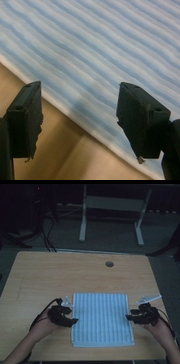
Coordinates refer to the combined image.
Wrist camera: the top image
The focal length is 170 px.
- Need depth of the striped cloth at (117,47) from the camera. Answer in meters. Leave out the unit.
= 0.177
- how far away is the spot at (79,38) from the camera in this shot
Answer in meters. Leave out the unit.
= 0.171
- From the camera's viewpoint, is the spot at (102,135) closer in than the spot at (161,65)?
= yes
